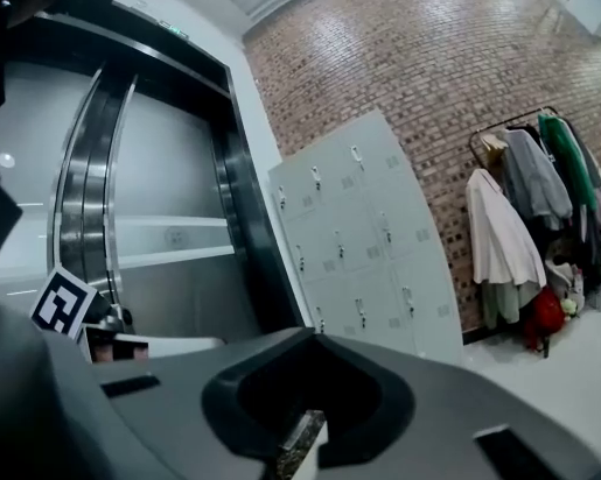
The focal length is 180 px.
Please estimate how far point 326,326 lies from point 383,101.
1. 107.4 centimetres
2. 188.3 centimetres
2. 188.3 centimetres

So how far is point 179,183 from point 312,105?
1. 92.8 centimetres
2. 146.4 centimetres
2. 146.4 centimetres

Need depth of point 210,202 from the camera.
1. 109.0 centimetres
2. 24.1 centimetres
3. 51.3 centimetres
1. 109.0 centimetres

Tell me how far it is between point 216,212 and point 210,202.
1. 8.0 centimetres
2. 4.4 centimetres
1. 8.0 centimetres

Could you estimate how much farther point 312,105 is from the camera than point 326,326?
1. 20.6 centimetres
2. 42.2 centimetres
2. 42.2 centimetres

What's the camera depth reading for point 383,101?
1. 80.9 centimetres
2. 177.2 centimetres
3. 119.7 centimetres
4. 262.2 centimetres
3. 119.7 centimetres

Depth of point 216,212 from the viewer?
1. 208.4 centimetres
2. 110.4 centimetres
2. 110.4 centimetres

